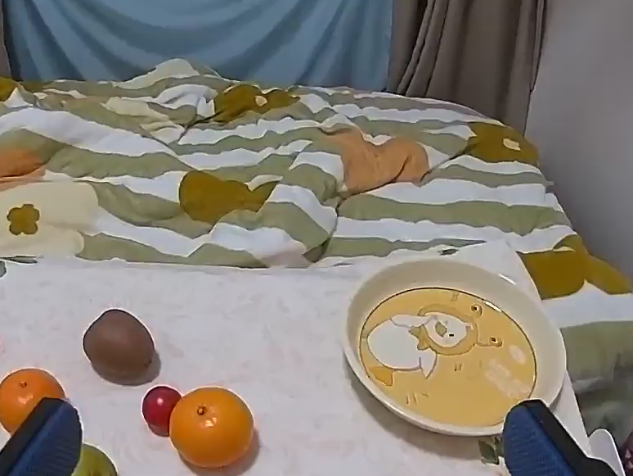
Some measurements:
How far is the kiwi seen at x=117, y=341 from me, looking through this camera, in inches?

15.2 in

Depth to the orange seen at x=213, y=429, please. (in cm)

32.1 cm

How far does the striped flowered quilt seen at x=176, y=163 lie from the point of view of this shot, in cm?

95.5 cm

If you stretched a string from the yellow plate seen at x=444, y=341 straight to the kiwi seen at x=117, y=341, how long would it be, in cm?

28.3 cm

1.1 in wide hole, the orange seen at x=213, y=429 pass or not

no

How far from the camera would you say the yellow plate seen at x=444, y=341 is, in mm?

436 mm

